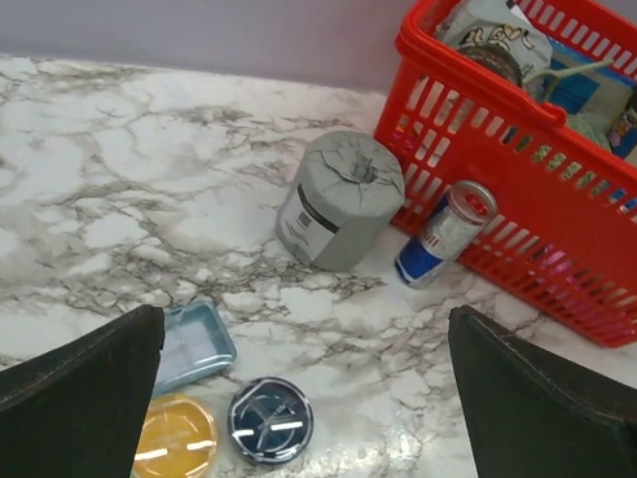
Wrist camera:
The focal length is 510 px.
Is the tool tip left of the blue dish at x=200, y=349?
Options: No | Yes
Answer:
No
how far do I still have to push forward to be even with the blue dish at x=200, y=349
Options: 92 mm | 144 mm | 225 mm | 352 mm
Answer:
144 mm
